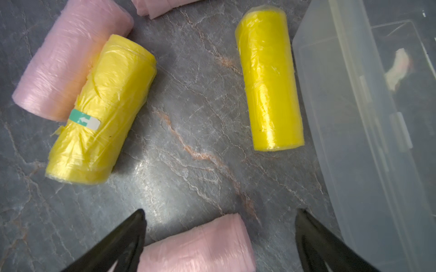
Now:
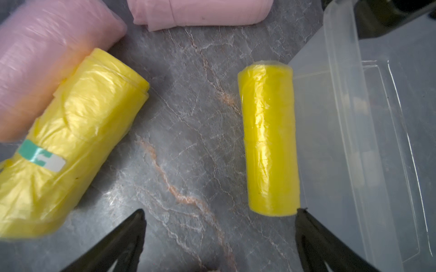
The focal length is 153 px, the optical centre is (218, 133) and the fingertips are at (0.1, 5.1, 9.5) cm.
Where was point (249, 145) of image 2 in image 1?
[248, 89]
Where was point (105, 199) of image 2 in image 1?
[136, 162]
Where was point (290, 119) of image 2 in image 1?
[284, 55]
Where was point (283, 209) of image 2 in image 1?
[286, 142]
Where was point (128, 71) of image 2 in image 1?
[136, 46]
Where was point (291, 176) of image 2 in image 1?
[290, 109]
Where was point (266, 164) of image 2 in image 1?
[264, 101]
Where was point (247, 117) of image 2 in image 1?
[245, 64]
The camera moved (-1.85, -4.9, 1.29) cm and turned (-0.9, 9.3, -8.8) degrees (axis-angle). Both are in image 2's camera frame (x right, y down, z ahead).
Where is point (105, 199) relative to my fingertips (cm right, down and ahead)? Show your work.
Match in image 1: (136, 162)
Lens distortion: small
Corrected for the turn = (136, 162) rotated by (0.9, -9.3, 8.8) degrees = (97, 146)
Parallax in y = 146 - 199 = -53 px
Pixels from centre = 146 - 133 = 13 px
Depth = (focal length * move down - pixels from centre * move ahead) / parallax = (153 * (-4.9) - 13 * 1.29) / (-53) = (-749.7 - 16.77) / (-53) = -766.47 / (-53) = 14.5 cm
Right of the camera ≈ -10.7 cm
Down from the camera ≈ 5.9 cm
From the fingertips = (right, down, depth) - fingertips = (-10.7, 5.9, 14.5) - (0.1, 5.1, 9.5) = (-10.8, 0.8, 5.0) cm
Between the fingers? no
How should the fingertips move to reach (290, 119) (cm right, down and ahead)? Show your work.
Match in image 1: (284, 55)
Lens distortion: small, but non-square pixels can throw off triangulation
Depth by eye ≈ 13.7 cm
Right of the camera = (x - centre x) * depth / focal length = (290 - 218) * 13.7 / 153 = 6.4 cm
Down from the camera = (y - centre y) * depth / focal length = (119 - 133) * 13.7 / 153 = -1.3 cm
From the fingertips = (right, down, depth) - fingertips = (6.4, -1.3, 13.7) - (0.1, 5.1, 9.5) = (6.3, -6.4, 4.2) cm
Between the fingers? no
